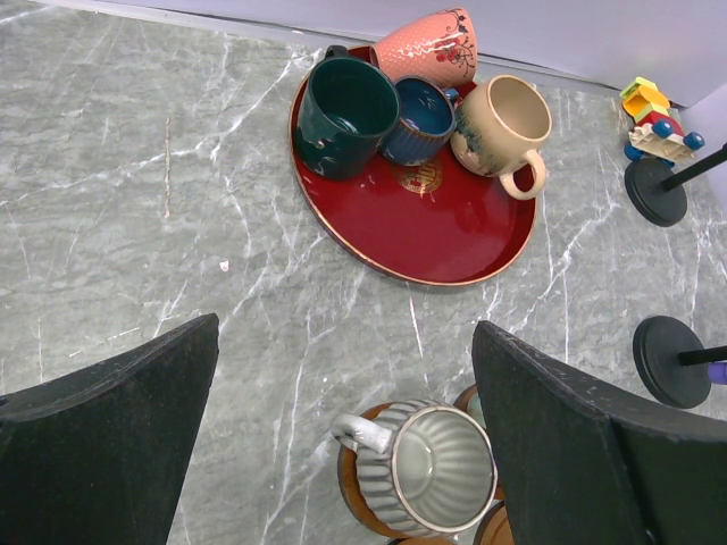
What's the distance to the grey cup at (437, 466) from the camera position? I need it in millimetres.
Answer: The camera is 384 mm from the grey cup at (437, 466).
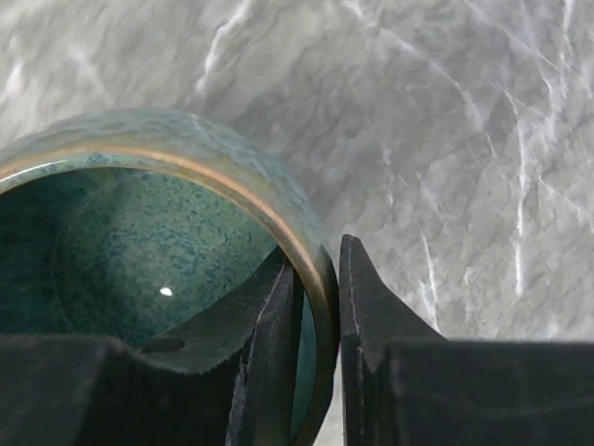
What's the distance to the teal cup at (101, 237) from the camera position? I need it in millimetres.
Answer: The camera is 158 mm from the teal cup at (101, 237).
